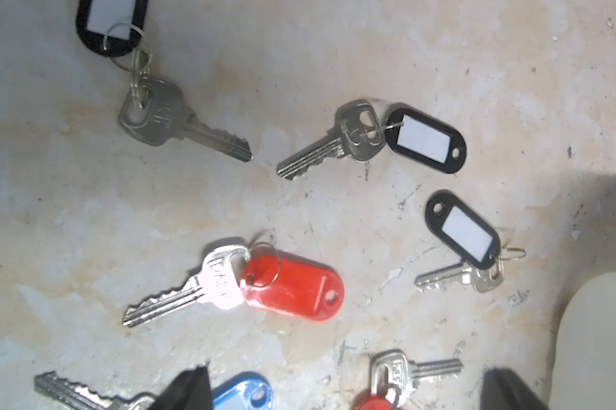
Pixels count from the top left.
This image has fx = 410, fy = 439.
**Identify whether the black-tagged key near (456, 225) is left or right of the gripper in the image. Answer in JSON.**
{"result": "right"}

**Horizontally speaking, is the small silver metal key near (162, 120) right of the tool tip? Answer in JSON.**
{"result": false}

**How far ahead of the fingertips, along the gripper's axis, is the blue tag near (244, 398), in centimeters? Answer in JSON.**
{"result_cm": 5.0}

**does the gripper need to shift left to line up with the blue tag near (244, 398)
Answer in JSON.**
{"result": true}

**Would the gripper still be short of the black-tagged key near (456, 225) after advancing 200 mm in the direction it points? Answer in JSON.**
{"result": false}

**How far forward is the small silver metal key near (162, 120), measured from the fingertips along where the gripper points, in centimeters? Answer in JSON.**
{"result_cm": 9.0}

